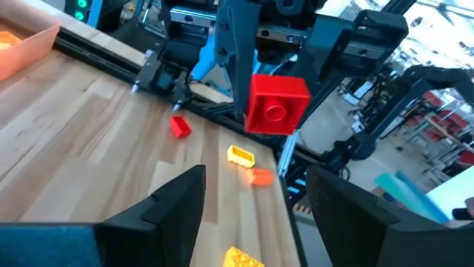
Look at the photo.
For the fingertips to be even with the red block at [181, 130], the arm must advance 0.403 m.
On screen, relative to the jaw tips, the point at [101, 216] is lower.
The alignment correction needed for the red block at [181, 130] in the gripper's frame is 0.136 m to the left and 0.113 m down.
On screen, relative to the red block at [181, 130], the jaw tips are lower.
